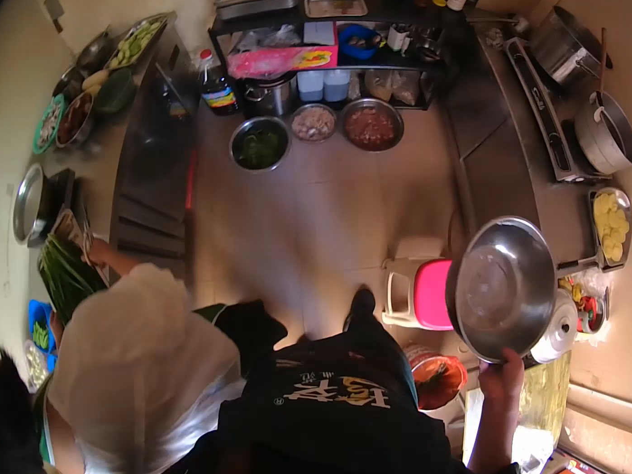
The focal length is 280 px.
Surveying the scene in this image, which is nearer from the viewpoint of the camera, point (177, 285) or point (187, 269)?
point (177, 285)

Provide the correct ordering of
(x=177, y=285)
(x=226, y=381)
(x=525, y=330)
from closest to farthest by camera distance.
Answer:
(x=525, y=330) < (x=177, y=285) < (x=226, y=381)

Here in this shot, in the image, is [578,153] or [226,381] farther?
[578,153]

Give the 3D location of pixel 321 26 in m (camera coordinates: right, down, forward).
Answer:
(-0.014, -1.042, 1.092)

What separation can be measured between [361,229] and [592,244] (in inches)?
47.31

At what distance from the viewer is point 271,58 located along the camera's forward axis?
43.60 inches

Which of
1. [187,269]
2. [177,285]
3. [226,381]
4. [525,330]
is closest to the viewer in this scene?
[525,330]

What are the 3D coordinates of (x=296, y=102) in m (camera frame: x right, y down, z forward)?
(-0.138, -0.815, 1.560)

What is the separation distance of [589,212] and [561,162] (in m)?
0.264

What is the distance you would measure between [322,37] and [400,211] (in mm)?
1029

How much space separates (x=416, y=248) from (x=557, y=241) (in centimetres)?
79.2

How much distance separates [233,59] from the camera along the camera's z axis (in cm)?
105.7

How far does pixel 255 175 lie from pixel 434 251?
3.578ft

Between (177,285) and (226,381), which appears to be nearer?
(177,285)

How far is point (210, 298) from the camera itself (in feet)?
4.845

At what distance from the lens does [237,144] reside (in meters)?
1.537

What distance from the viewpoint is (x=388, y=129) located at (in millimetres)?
1567

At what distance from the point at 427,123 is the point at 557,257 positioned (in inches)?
45.09

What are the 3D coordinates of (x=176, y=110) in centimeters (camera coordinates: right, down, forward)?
(-81.9, -70.8, 133.1)

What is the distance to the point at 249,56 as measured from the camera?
1.068 metres

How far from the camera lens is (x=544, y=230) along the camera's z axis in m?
0.784

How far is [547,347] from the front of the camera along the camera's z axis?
0.722m

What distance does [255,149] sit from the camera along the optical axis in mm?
1540
